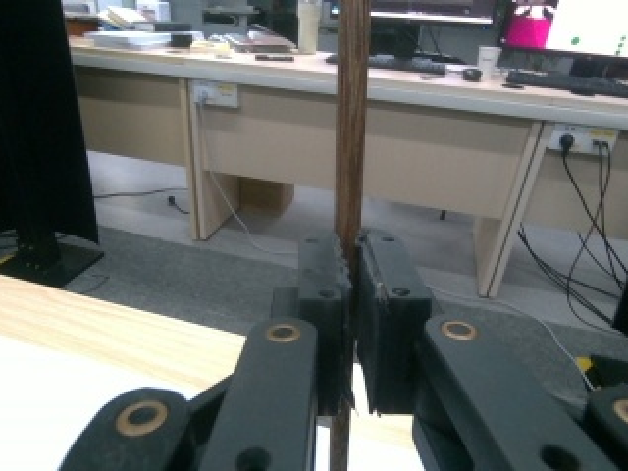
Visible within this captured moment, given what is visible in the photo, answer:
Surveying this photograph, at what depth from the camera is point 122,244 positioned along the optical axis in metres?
1.794

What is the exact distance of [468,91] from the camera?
131.3 cm

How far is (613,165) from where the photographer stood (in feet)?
4.257

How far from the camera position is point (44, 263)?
5.074ft

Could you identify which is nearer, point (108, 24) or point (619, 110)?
point (619, 110)

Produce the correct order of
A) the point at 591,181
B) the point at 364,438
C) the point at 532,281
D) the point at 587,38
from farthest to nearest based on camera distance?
1. the point at 532,281
2. the point at 587,38
3. the point at 591,181
4. the point at 364,438

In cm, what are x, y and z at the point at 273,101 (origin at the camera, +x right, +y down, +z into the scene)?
(-14.0, -46.8, 148.7)

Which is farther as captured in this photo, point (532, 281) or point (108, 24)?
point (108, 24)

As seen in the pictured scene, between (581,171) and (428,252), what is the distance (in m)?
0.726

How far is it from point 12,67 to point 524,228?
2.179 metres

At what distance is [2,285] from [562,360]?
4.881 ft

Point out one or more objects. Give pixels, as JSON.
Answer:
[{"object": "upright thin brown wooden stick", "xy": [350, 118]}]

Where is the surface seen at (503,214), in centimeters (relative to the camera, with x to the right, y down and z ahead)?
(65.7, -7.1, 148.7)

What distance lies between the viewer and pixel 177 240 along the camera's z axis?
6.098ft

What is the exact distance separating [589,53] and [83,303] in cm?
173.6

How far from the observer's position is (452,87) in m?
1.326

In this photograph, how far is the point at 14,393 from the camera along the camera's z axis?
34.2 cm

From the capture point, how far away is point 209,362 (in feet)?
1.348
